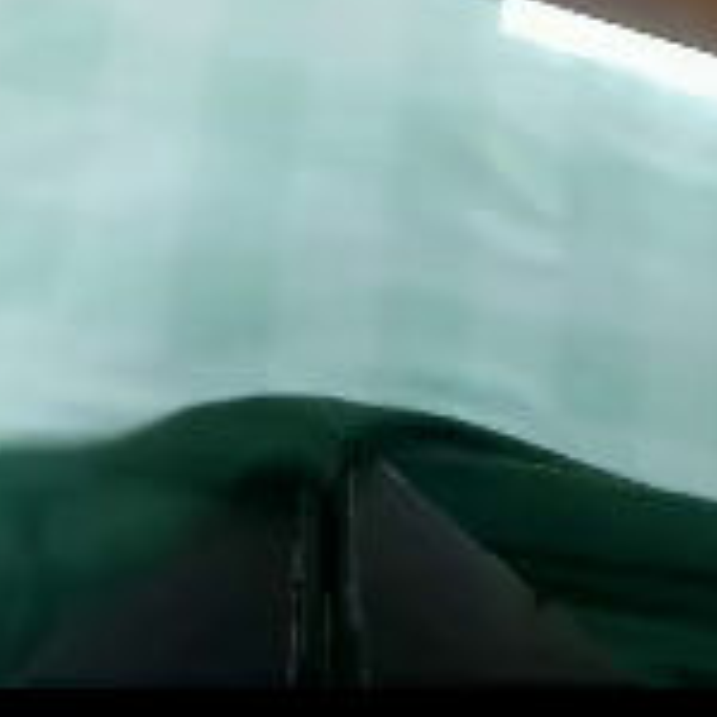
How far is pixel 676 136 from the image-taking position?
0.49 m

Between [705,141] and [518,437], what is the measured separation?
163 mm

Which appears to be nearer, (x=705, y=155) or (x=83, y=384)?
(x=83, y=384)

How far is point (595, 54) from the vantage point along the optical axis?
48.6cm

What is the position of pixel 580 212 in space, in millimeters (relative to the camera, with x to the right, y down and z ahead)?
(91, -60, 470)

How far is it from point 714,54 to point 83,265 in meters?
0.29

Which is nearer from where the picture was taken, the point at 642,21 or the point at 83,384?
the point at 83,384

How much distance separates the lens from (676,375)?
0.47m

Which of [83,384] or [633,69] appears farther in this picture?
[633,69]

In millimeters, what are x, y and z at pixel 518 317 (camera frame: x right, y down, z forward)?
(63, -16, 452)

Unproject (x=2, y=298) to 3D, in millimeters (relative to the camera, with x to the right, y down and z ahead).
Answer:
(-121, -20, 390)

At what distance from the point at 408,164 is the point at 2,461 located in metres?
0.19

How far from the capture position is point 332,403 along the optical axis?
16.56 inches

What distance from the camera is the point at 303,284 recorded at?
42.7 cm

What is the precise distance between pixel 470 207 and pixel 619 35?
0.11 meters

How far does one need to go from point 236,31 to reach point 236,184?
62 millimetres

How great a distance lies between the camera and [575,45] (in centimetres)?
48.4

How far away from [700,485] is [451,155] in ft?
0.54

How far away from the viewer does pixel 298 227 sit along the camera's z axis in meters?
0.43

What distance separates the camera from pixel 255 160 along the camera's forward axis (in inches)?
16.87

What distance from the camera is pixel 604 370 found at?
0.46 metres
